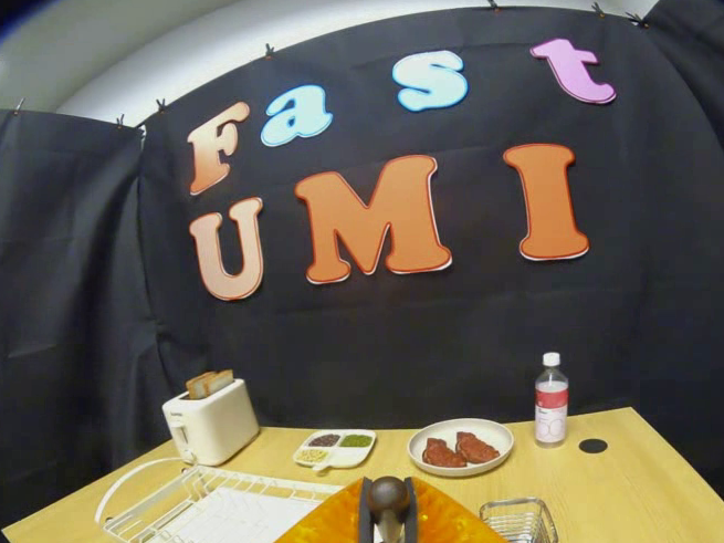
Input: Which one is more in the foreground, the bottle at pixel (551, 398) or the toaster at pixel (210, 419)?
Output: bottle
Input: how far away is the divided dish at pixel (334, 449) from the camera in this shot
Measure in millimeters.
Output: 611
Input: i need the depth for the spot at pixel (313, 329)
Measure in millimeters.
Output: 873
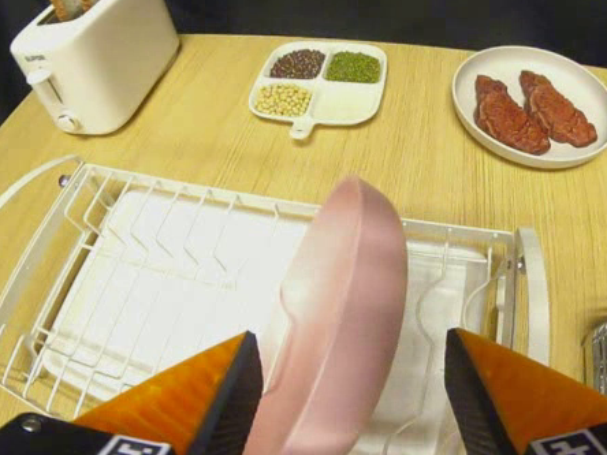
Input: Which one is more in the foreground, the white toaster at pixel (97, 49) or the white divided dish at pixel (320, 84)?
Output: white toaster
Input: how far away is the spot at pixel (216, 49) from the camera in this shot
Measure in millimeters.
Output: 561
Input: i need the depth for the spot at pixel (420, 431)
Measure in millimeters.
Output: 280
